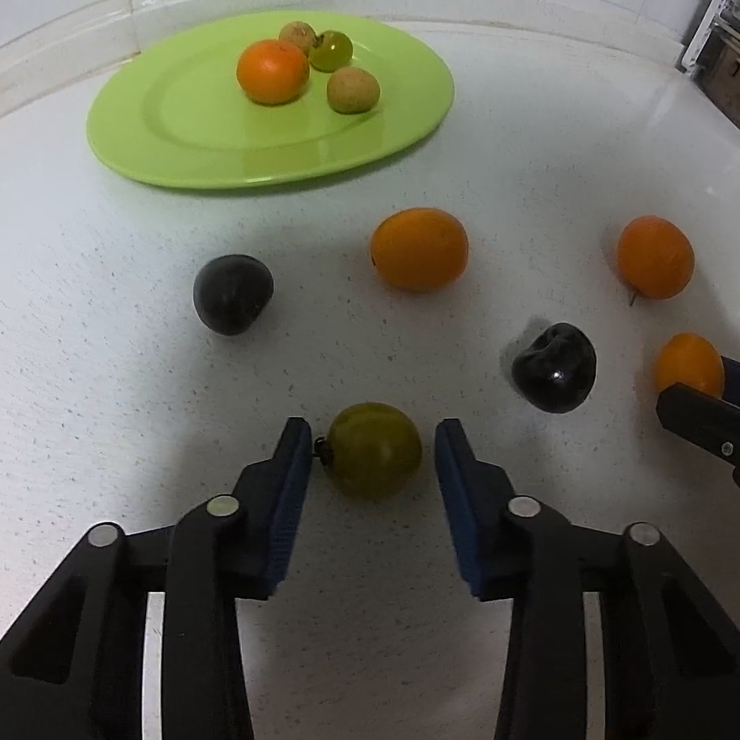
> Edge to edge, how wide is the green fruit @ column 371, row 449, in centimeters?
2.7 centimeters
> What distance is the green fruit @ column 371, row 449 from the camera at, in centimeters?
10.6 centimeters
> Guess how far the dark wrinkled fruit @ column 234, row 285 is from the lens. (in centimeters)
12.8 centimeters
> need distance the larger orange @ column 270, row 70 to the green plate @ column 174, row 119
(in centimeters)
6.3 centimeters
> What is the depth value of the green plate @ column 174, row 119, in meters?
0.195 meters
